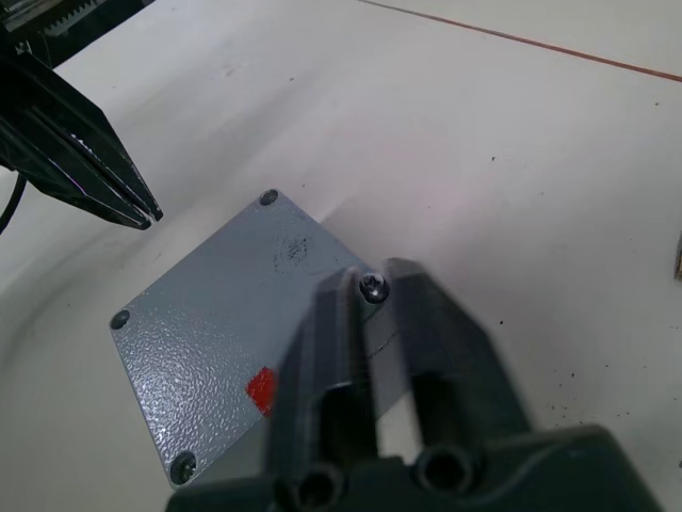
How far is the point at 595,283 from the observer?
5.72 inches

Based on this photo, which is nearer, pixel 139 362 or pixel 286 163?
pixel 139 362

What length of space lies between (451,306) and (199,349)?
0.074 meters

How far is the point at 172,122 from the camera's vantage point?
0.915 ft

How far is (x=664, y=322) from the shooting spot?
132 mm

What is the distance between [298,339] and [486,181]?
0.129 meters

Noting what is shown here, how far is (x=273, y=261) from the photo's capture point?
0.130 metres

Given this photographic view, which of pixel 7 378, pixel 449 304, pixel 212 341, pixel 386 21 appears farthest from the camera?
pixel 386 21

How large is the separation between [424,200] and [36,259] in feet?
0.708

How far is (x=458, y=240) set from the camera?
0.169 metres

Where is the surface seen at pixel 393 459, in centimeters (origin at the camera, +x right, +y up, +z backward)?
(0.7, -3.0, -6.0)

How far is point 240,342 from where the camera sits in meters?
0.117

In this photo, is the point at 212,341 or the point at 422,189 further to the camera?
the point at 422,189

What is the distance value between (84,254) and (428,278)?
0.208m

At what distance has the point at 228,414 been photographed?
10.6cm

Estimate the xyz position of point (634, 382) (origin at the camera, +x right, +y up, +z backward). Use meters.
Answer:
(0.088, -0.039, -0.125)

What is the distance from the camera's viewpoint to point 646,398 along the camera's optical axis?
121 mm

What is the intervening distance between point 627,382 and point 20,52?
221 millimetres

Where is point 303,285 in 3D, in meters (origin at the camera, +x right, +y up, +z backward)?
(-0.012, -0.009, -0.122)

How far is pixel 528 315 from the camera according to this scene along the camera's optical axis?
14.4 centimetres

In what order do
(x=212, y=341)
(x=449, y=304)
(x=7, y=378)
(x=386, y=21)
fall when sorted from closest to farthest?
1. (x=449, y=304)
2. (x=212, y=341)
3. (x=7, y=378)
4. (x=386, y=21)

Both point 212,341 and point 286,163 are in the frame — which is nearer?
point 212,341

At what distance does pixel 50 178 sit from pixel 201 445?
0.099m
